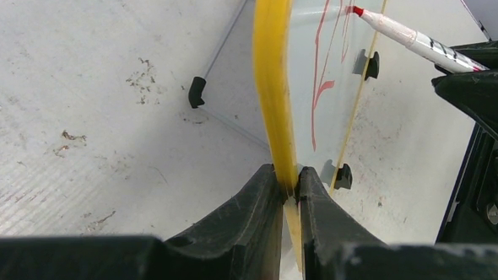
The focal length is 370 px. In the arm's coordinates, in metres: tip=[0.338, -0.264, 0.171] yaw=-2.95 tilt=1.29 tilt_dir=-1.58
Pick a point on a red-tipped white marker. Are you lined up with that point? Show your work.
Red-tipped white marker: pixel (416, 42)
Where the gripper would land if it went straight down: (173, 211)
Gap right in the image ≈ 0.051 m
Gap up in the image ≈ 0.067 m
Image right, in the arm's axes = (cos(yaw), sin(yaw)) = (cos(-2.95), sin(-2.95)) = (-0.982, -0.190)
Image up, in the arm's axes = (-sin(yaw), cos(yaw)) = (0.190, -0.982)
Move = gap right * image right + gap up * image up = 0.051 * (-0.982, -0.190) + 0.067 * (0.190, -0.982) = (-0.037, -0.075) m
Target = tip + move = (0.338, -0.264) + (-0.037, -0.075) = (0.301, -0.339) m
Length of the move = sqrt((-0.037)^2 + (-0.075)^2) = 0.084 m
Lined up (within 0.02 m)? 0.084 >= 0.02, so no
